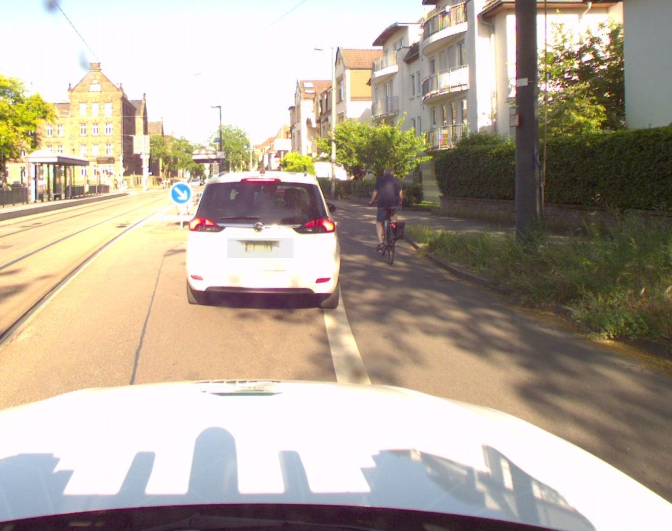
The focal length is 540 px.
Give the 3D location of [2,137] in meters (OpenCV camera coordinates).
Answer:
(-31.56, -11.55, 45.16)

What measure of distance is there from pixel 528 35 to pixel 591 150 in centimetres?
441

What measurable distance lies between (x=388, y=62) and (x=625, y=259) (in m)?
36.4

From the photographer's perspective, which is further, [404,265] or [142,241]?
[142,241]

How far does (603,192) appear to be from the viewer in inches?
489

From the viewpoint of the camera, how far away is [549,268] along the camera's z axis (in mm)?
7342

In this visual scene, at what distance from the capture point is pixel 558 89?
807 inches

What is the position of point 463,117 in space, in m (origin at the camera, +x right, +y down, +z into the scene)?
(6.07, -7.25, 27.45)

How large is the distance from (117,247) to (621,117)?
15592 mm

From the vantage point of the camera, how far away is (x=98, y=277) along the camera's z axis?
807 centimetres

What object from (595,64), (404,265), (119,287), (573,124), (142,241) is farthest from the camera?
(595,64)

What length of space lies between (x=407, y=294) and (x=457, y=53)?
74.6 feet

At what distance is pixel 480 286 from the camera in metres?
8.42

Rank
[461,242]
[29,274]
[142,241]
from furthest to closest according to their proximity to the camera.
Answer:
[142,241] → [461,242] → [29,274]

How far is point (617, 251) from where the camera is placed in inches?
258

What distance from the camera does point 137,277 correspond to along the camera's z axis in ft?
26.9

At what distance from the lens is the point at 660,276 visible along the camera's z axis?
594 centimetres

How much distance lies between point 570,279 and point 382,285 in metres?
2.52

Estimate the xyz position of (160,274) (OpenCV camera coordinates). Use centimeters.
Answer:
(-279, 17, 833)

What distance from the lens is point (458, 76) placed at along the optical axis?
26496 millimetres

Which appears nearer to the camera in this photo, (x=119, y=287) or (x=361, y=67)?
(x=119, y=287)

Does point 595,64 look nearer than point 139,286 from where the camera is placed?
No

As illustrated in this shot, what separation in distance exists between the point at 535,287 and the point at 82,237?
37.1ft
